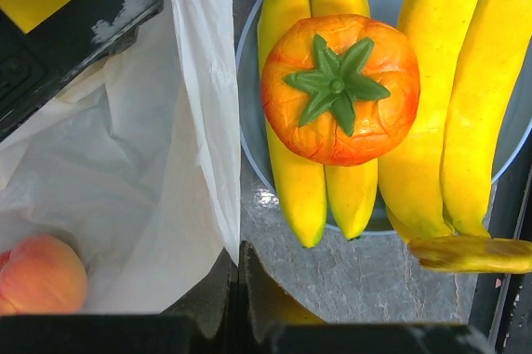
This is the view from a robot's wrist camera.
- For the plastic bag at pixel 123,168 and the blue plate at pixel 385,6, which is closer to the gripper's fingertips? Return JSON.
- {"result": "plastic bag"}
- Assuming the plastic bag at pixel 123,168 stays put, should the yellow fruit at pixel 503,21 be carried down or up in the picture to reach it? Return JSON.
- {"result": "down"}
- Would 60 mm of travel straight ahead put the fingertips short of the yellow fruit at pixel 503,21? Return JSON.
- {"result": true}
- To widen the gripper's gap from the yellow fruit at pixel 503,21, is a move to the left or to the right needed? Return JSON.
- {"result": "left"}
